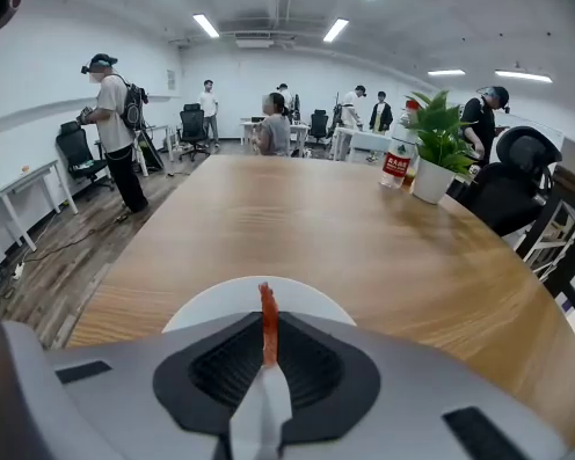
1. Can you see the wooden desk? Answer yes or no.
Yes.
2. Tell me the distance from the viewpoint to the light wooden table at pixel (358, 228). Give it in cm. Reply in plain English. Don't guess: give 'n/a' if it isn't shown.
The camera sees the light wooden table at pixel (358, 228) at a depth of 29.0 centimeters.
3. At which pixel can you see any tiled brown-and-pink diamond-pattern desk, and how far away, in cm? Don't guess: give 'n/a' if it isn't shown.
n/a
